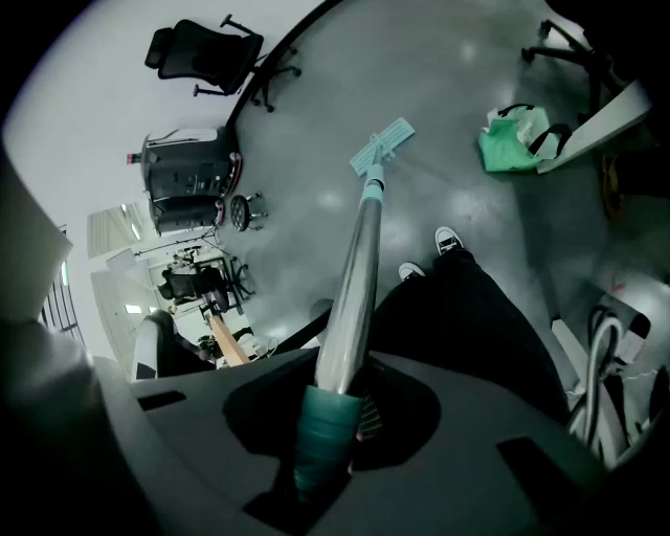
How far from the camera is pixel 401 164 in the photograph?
66.0 centimetres

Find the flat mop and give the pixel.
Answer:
(356,262)

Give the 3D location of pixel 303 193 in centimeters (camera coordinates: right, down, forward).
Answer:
(-22.9, -54.7, 106.6)

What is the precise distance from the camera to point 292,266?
1.357m

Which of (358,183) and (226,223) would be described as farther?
(226,223)

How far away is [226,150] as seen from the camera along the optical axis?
1.321 m

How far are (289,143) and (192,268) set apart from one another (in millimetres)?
2679

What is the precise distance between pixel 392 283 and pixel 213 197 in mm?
2668

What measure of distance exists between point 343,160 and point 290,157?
501mm

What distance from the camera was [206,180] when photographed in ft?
4.417

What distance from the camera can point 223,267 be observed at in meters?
2.565

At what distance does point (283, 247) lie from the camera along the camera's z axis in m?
1.367

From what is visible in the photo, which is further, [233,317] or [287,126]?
[233,317]

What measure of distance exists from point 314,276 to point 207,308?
1849mm

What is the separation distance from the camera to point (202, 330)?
9.641 ft

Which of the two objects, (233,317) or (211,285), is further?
(233,317)

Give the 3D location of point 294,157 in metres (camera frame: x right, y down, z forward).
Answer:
(-0.299, -0.832, 1.020)

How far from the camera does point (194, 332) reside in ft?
9.155
